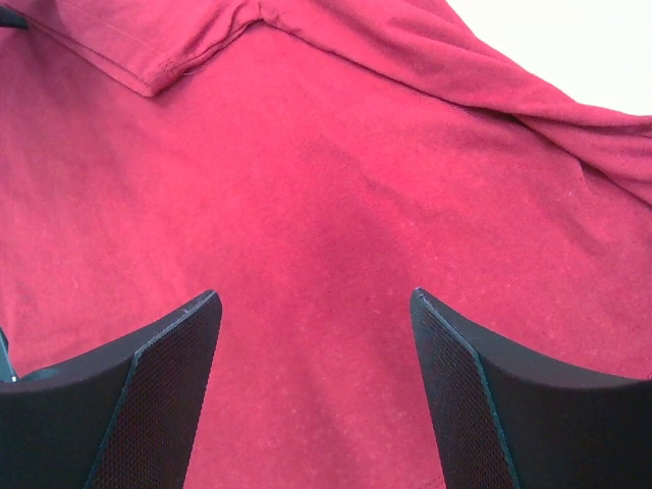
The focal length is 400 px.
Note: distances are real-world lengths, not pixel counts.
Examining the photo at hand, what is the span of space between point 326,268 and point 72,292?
0.618 ft

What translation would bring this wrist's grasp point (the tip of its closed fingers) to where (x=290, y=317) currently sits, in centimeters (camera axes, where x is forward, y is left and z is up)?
(10.8, 1.8, -2.6)

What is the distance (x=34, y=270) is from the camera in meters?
0.296

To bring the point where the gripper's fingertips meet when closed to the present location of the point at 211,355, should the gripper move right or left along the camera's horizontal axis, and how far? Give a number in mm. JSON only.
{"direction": "left", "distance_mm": 35}

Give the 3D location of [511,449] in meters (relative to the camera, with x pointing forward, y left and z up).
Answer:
(0.069, -0.032, -0.036)

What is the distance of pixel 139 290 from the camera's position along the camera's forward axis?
278mm

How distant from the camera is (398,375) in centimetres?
24.1

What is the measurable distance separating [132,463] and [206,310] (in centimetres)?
5.5

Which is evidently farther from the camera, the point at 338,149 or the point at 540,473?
the point at 338,149

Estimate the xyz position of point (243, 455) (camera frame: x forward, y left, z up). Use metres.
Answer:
(0.253, 0.054, -0.134)

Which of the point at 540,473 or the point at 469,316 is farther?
the point at 469,316

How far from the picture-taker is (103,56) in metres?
0.302

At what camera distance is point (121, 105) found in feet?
0.972

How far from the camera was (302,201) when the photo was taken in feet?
0.864

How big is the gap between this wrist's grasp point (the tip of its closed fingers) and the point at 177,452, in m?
0.065

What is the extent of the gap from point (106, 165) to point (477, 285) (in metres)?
0.272

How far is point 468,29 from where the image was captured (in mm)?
255

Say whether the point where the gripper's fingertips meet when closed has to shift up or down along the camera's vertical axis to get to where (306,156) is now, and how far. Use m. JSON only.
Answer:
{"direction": "up", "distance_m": 0.080}

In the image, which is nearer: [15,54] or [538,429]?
[538,429]

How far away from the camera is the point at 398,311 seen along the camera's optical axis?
9.66 inches

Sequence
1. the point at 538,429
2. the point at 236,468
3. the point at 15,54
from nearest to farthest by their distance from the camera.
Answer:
the point at 538,429 → the point at 236,468 → the point at 15,54

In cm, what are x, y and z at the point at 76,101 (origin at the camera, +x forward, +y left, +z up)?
(30.4, 19.3, 11.2)

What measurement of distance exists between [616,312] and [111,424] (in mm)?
252

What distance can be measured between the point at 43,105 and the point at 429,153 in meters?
0.297

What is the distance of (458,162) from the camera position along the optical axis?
9.76 inches

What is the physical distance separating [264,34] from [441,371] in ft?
0.864

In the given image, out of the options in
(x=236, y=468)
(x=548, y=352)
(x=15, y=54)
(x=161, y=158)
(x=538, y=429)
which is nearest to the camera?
(x=538, y=429)
